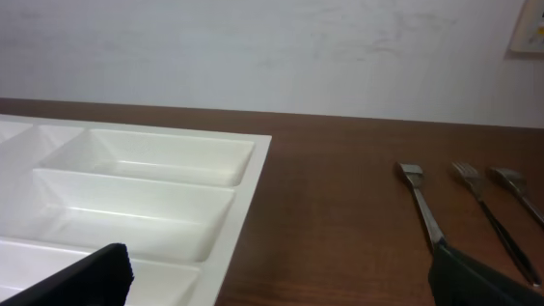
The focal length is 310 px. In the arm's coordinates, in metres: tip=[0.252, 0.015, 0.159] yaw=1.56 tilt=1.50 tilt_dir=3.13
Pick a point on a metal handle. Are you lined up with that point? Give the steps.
Metal handle: pixel (523, 263)
Going straight down, the gripper lands: below the picture
Offset right in the picture: about 0.246 m
Offset up in the picture: about 0.148 m
Picture right, in the arm's axes = (cos(yaw), sin(yaw)) = (cos(1.56), sin(1.56)) = (0.011, 1.000)
Picture up, in the arm's axes = (-sin(yaw), cos(yaw)) = (-1.000, 0.011)
Move = offset right * picture right + offset up * picture up = 0.246 * (0.011, 1.000) + 0.148 * (-1.000, 0.011) = (-0.145, 0.248) m
Target = tip + move = (0.252, 0.015) + (-0.145, 0.248) = (0.107, 0.263) m
Distance to move = sqrt((-0.145)^2 + 0.248^2) = 0.287 m
Lined up (within 0.02 m)? 0.287 >= 0.02, so no
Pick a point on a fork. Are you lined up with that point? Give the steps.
Fork: pixel (471, 178)
Going straight down, the gripper lands: below the picture
Offset right in the picture: about 0.266 m
Offset up in the picture: about 0.286 m
Picture right, in the arm's axes = (cos(yaw), sin(yaw)) = (cos(1.56), sin(1.56)) = (0.011, 1.000)
Picture up, in the arm's axes = (-sin(yaw), cos(yaw)) = (-1.000, 0.011)
Move = offset right * picture right + offset up * picture up = 0.266 * (0.011, 1.000) + 0.286 * (-1.000, 0.011) = (-0.283, 0.269) m
Target = tip + move = (0.252, 0.015) + (-0.283, 0.269) = (-0.031, 0.284) m
Distance to move = sqrt((-0.283)^2 + 0.269^2) = 0.390 m
Lined up (within 0.02 m)? 0.390 >= 0.02, so no
